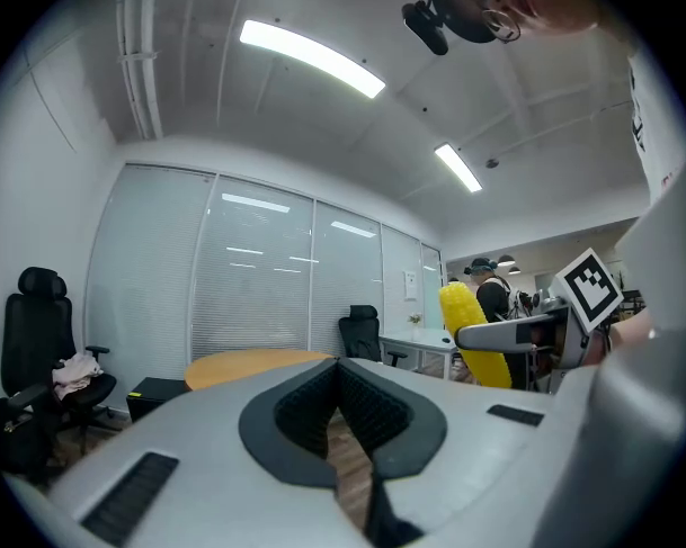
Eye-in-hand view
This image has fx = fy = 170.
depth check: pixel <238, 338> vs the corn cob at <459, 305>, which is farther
Pixel <238, 338>.
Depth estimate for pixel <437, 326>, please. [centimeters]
302.4 cm.
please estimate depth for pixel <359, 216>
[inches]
89.1 in.
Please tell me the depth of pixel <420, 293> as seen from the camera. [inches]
110.7 in.
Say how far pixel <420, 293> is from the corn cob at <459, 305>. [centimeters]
291.4 cm.
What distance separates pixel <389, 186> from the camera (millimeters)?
2841 mm.
